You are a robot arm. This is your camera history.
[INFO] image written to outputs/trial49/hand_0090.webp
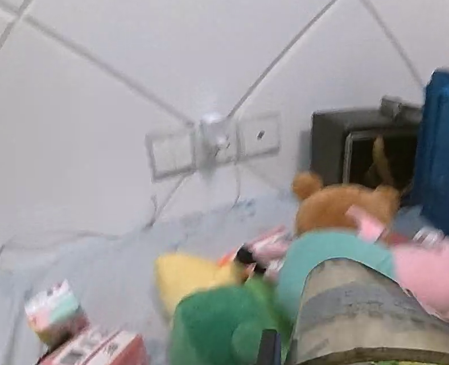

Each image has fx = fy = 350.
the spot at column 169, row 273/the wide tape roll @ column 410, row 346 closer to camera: wide tape roll @ column 410, row 346
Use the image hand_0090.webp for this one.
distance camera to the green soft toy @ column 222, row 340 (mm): 301
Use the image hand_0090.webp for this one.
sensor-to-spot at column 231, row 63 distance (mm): 604
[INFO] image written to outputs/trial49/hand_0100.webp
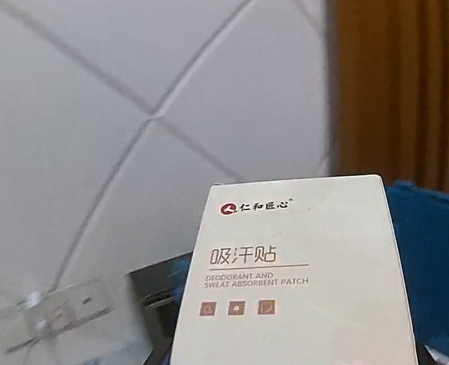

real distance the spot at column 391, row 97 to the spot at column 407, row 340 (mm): 837
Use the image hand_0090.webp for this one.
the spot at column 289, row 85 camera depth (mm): 651
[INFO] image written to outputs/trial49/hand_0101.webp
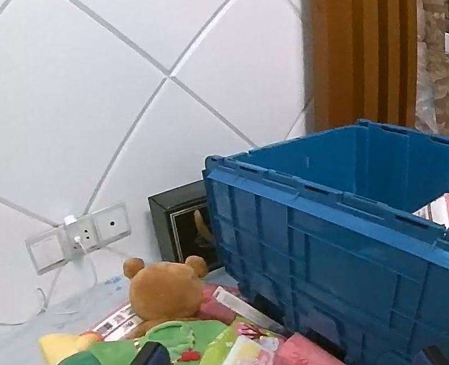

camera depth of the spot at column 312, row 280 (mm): 403
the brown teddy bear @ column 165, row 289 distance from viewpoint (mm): 532
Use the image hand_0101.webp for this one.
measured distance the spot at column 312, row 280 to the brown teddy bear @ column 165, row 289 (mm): 246
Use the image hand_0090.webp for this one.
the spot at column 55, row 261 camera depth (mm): 604
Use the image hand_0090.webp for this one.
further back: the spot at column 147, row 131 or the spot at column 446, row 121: spot at column 147, row 131
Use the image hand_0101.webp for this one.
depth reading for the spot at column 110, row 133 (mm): 754
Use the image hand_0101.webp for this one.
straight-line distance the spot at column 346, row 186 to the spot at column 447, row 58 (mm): 982
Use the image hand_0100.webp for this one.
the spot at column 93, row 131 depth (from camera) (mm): 596
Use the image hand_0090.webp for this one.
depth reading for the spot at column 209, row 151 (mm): 648
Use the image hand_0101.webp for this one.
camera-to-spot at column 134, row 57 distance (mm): 748
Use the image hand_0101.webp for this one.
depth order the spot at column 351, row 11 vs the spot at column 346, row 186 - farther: spot at column 351, row 11
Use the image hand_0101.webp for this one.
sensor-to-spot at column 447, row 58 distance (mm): 1214
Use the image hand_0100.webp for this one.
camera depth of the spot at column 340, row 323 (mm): 94
